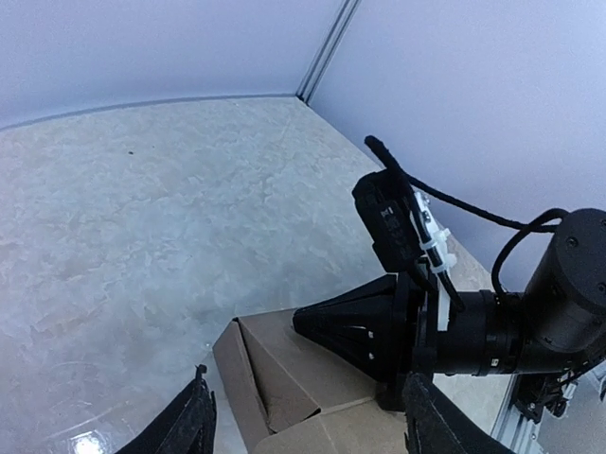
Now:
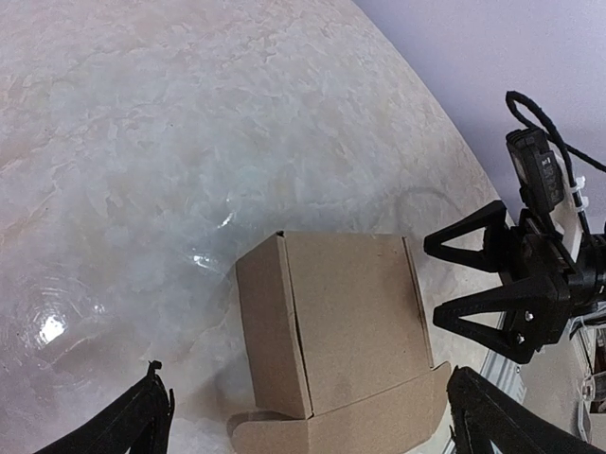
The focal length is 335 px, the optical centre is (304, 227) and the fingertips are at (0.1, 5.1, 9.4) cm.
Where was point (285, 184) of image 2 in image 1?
[281, 298]
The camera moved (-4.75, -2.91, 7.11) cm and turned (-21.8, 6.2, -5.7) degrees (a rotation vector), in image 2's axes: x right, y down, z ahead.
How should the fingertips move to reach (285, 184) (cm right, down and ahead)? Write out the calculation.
Same point in image 1: (281, 298)
Lens distortion: small
Without the rotation = (281, 298) rotated by (21.8, -6.2, 5.7) degrees = (243, 165)
Shift in x = 243 - 285 = -42 px
Pixels from centre = 243 - 304 = -61 px
Depth = (focal length * move right - pixels from centre * move ahead) / shift = (335 * (-4.75) - (-61) * 7.11) / (-42) = (-1591.25 - (-433.71)) / (-42) = -1157.54 / (-42) = 27.6 cm
Right of the camera = (x - centre x) * depth / focal length = (285 - 304) * 27.6 / 335 = -1.6 cm
Down from the camera = (y - centre y) * depth / focal length = (184 - 227) * 27.6 / 335 = -3.5 cm
From the fingertips = (right, down, depth) - fingertips = (-1.6, -3.5, 27.6) - (0.1, 5.1, 9.4) = (-1.7, -8.6, 18.2) cm
Between the fingers? no
